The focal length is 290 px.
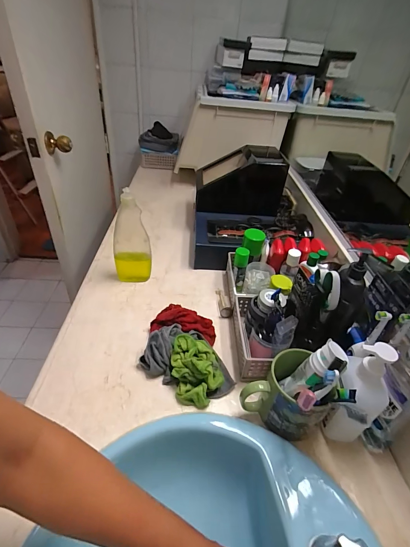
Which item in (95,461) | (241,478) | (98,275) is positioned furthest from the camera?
(98,275)

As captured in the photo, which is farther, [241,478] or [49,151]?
[49,151]

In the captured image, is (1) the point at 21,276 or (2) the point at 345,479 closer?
(2) the point at 345,479

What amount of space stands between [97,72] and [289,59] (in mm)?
964

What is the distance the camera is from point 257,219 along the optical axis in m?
0.921

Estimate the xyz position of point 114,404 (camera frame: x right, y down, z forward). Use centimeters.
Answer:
(-15.5, 22.4, 49.6)

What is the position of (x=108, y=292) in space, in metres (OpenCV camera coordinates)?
(-0.241, 0.046, 0.723)

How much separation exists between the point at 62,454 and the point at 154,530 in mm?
116

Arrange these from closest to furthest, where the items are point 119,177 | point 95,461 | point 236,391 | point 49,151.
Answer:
point 95,461 < point 236,391 < point 49,151 < point 119,177

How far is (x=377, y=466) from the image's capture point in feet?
1.542

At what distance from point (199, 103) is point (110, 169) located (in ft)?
3.105

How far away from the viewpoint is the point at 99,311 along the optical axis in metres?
0.667

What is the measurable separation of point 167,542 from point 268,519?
0.205 meters

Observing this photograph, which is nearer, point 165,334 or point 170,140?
point 165,334

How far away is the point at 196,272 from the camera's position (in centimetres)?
81.7

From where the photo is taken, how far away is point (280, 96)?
1.101 meters

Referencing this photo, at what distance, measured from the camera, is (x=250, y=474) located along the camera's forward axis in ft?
1.448

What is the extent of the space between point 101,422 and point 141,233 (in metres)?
0.403

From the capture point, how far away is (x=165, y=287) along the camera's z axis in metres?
0.741

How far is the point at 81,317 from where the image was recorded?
64.4cm

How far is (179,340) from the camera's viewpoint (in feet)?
1.762

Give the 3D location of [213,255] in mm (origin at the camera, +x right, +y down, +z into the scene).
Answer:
(24, -49, 788)

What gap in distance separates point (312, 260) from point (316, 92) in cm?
81.6
